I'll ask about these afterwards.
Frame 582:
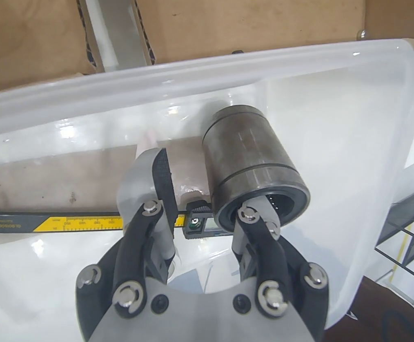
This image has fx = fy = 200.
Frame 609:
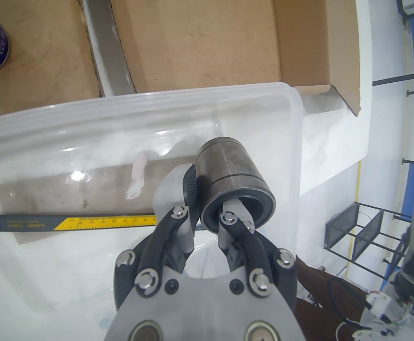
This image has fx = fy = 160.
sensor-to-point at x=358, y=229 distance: 2097 millimeters
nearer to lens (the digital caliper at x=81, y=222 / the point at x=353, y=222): The digital caliper at x=81, y=222
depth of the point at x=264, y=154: 240 millimeters
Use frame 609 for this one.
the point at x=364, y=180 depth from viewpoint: 1965 millimeters
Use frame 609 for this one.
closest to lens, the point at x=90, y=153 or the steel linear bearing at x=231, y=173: The steel linear bearing at x=231, y=173
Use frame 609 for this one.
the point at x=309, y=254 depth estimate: 1752 millimeters
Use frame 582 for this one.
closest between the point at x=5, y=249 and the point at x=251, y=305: The point at x=251, y=305
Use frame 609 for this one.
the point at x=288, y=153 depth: 126 millimeters
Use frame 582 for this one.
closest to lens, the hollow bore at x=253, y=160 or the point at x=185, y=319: The point at x=185, y=319
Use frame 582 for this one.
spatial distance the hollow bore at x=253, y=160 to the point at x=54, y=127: 125 millimeters
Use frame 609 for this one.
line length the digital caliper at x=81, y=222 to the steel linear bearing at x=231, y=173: 152 millimeters
